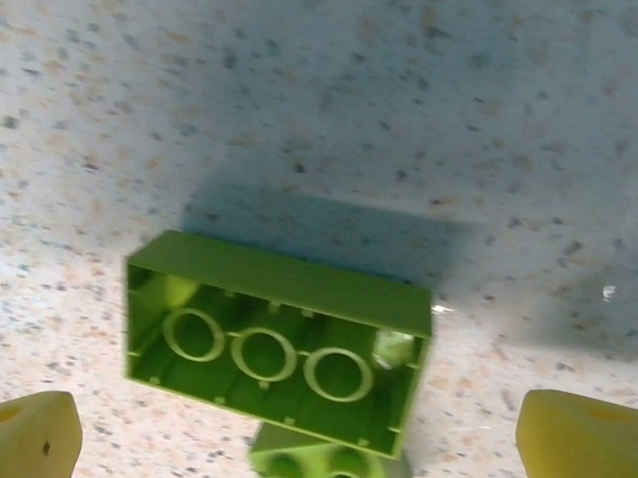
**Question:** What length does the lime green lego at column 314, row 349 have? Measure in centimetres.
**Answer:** Roughly 6.1cm at its longest.

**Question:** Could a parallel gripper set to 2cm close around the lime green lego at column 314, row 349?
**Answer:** No.

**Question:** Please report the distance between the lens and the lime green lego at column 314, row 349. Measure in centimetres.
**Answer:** Looks like 9.7cm.

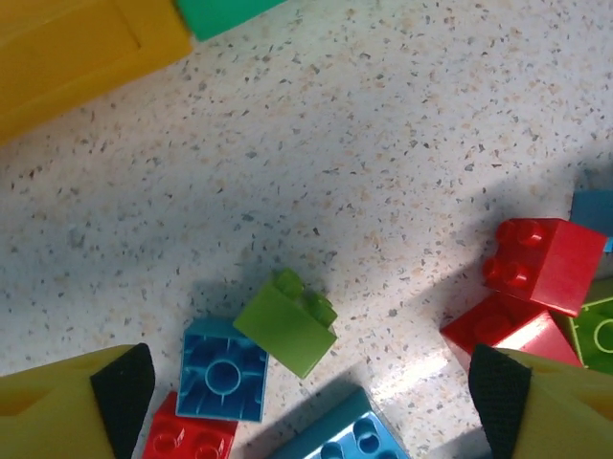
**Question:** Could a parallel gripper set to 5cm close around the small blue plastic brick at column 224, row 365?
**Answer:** Yes.

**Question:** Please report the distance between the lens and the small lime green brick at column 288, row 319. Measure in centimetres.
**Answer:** Looks like 12.8cm.

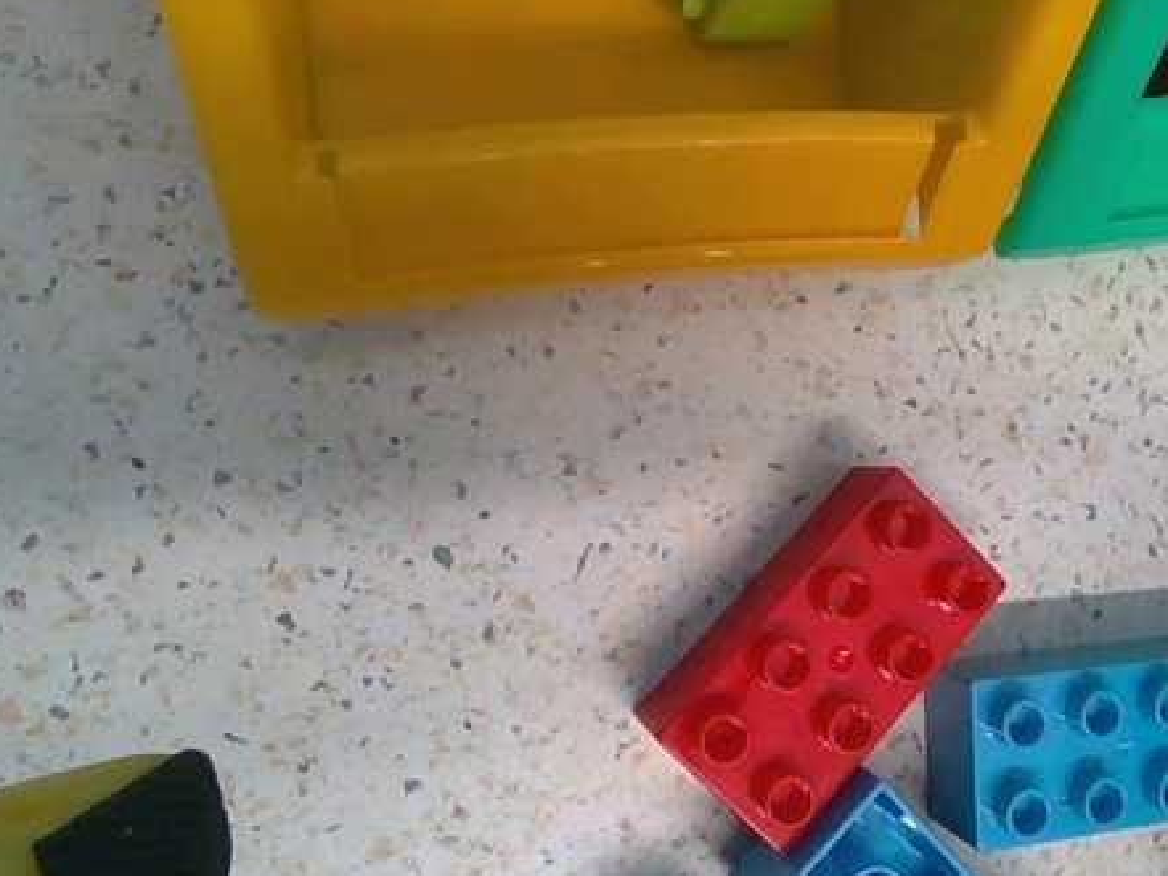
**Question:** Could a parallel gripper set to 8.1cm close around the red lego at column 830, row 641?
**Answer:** Yes.

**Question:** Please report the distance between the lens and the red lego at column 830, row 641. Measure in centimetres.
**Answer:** Looks like 18.0cm.

